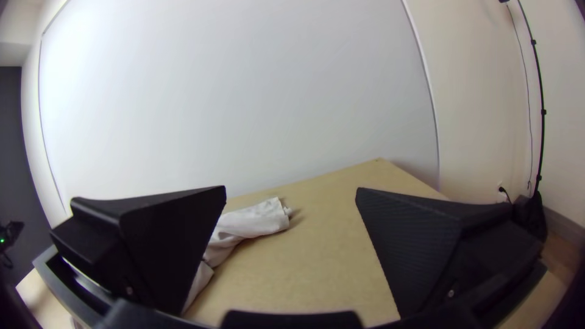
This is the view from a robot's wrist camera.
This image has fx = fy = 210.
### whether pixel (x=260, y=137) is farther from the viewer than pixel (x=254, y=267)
Yes.

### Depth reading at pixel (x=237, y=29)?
53.3cm.

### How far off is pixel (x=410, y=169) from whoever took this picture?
63.2cm.

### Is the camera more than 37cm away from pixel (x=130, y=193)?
Yes.

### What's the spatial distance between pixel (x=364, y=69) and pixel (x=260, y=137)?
36.2cm.

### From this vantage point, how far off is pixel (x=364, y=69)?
57.1cm.

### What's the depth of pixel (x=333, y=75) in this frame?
56.8cm.

